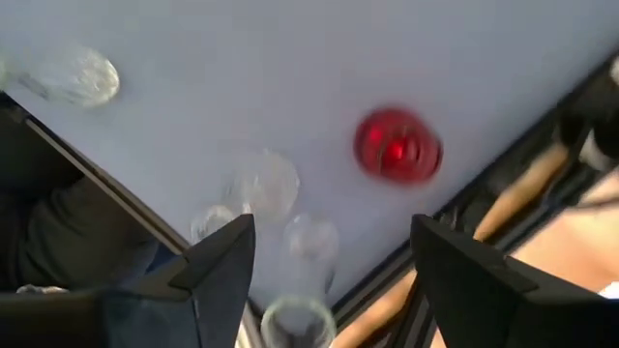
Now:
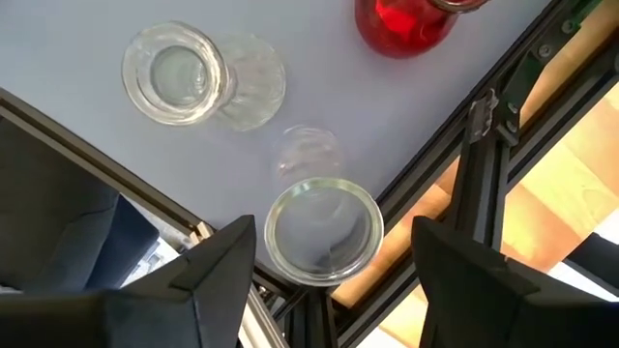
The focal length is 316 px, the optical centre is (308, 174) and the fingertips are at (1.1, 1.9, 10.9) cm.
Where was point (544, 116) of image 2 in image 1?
[494, 238]
